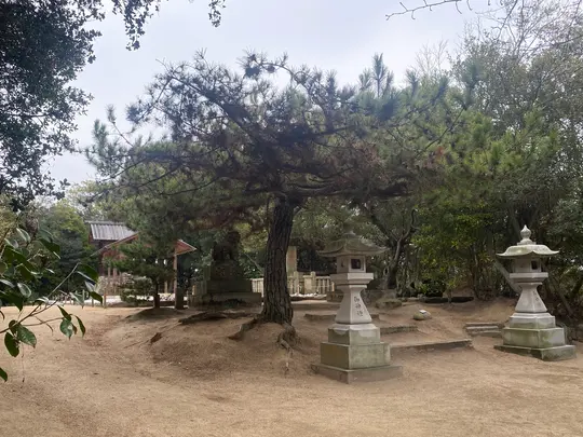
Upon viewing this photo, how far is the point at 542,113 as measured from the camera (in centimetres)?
1232

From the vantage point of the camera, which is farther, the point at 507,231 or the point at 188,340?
the point at 507,231

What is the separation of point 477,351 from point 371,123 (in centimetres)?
606

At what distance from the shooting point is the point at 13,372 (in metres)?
6.20

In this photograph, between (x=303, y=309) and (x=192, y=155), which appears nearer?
(x=192, y=155)

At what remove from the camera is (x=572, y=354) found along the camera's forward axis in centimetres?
981

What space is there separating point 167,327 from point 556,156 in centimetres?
1035

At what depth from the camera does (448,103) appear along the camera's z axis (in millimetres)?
6725

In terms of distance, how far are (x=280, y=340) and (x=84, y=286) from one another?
6.12 m

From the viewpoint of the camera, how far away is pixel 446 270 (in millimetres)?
14857

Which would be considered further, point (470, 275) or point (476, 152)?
point (470, 275)

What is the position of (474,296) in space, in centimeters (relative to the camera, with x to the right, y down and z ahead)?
(582, 247, 1561)

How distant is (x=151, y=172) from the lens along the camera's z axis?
27.6 ft

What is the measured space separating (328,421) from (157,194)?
5160 mm

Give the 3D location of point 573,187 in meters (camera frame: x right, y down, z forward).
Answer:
(7.07, -0.78, 12.30)

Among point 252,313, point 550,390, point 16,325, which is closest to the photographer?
point 16,325

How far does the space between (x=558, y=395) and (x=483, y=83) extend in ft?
30.5

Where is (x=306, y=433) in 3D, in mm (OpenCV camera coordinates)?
(136, 2017, 4598)

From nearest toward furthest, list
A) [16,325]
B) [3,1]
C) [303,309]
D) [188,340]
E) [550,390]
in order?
[16,325]
[3,1]
[550,390]
[188,340]
[303,309]

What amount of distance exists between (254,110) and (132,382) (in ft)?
13.0

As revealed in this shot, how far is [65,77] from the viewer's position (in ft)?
19.3

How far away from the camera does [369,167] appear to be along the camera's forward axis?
277 inches

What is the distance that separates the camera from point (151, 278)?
13015 mm
